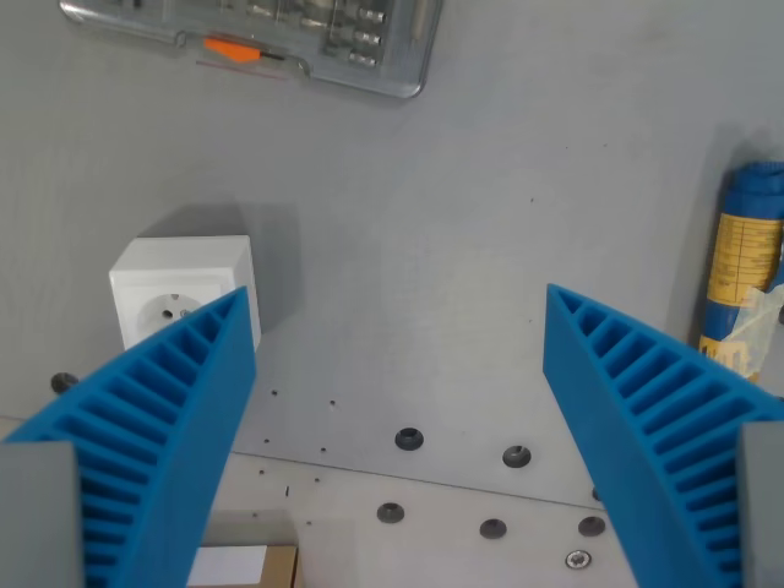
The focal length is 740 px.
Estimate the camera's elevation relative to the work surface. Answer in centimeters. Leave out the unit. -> 38.4
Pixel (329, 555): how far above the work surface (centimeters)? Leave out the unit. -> 0.0
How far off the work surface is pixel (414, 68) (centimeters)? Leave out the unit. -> 2.1
